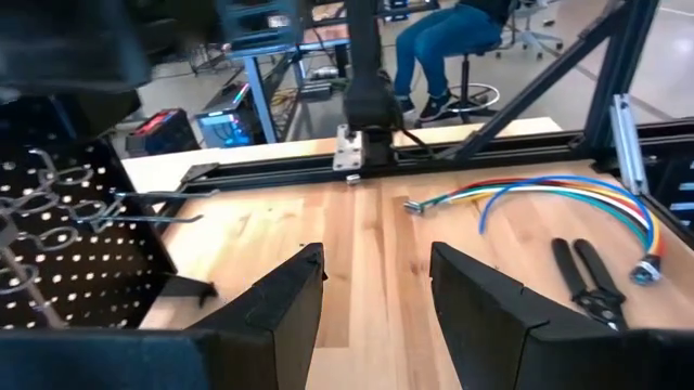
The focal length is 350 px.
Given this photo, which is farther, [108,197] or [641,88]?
[641,88]

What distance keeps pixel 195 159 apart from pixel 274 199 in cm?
29.5

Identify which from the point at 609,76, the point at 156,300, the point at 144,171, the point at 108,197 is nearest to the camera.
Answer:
the point at 108,197

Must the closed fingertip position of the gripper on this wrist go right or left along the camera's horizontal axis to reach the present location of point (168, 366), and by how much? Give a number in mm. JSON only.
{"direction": "left", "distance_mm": 29}

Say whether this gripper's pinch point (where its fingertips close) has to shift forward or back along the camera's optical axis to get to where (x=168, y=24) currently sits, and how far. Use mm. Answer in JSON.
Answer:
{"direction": "forward", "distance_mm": 23}

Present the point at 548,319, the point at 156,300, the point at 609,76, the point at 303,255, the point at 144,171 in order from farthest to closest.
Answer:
the point at 144,171
the point at 609,76
the point at 156,300
the point at 303,255
the point at 548,319

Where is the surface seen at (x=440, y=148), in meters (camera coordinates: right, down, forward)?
(0.168, -0.091, 0.646)

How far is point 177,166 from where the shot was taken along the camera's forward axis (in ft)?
2.550

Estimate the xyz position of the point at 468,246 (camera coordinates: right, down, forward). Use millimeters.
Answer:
(157, 64, 461)

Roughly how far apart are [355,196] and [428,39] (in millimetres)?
2001

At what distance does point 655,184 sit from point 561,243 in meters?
0.317

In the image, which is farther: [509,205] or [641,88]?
[641,88]

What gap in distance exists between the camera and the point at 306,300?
7.8 centimetres

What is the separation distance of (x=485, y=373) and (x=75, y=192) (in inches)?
14.98

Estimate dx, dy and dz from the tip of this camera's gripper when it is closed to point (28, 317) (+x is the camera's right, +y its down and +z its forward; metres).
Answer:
(-0.248, 0.070, 0.148)

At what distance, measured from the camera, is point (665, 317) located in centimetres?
34.5

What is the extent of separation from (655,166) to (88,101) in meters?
0.765

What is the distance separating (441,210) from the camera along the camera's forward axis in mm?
529

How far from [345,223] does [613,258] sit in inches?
13.51

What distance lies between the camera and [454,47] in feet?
7.487

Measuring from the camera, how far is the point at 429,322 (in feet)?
1.241

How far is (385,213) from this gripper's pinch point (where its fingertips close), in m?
0.434

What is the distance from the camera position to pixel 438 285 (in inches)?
3.85

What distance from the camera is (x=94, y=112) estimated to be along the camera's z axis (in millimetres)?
254

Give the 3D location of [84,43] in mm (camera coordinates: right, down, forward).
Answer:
(-91, -53, 119)

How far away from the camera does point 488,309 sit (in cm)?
7.0

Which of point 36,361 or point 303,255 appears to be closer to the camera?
point 36,361
